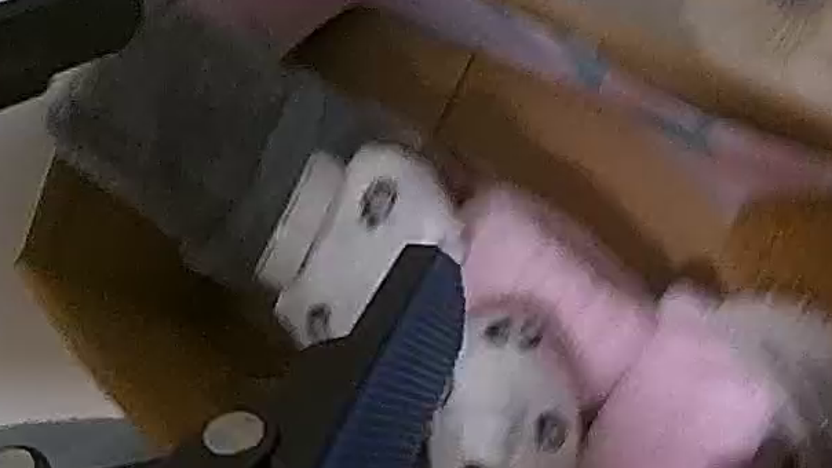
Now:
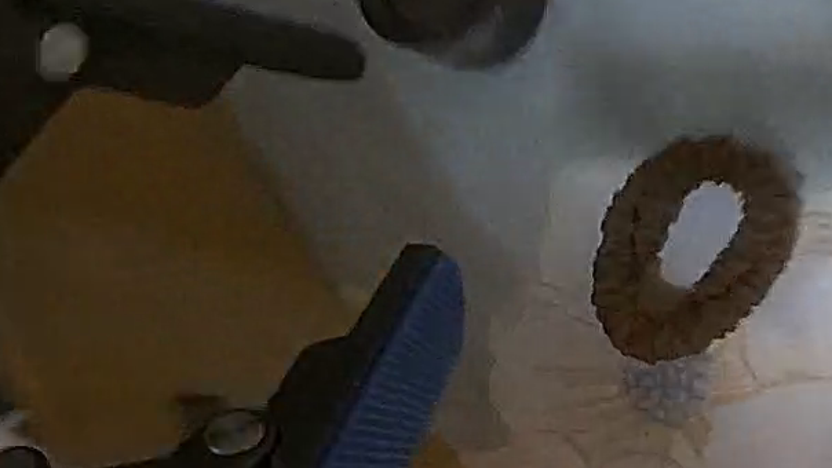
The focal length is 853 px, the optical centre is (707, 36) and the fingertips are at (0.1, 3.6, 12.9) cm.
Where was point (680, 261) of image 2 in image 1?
out of view
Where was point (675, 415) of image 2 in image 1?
[814, 5]
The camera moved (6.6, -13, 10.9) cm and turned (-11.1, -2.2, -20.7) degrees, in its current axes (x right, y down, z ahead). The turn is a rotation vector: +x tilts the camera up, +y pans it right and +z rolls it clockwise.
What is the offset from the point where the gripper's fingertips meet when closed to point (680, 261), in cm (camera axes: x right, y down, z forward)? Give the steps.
Match in image 1: out of view, so can't triangulate
Depth ~ 17.6 cm
Right of the camera ~ -0.6 cm
Down from the camera ~ 4.8 cm
From the fingertips = (right, down, depth) - fingertips = (-0.6, 4.8, 17.6) - (0.1, 3.6, 12.9) = (-0.7, 1.2, 4.7) cm
Between the fingers? no
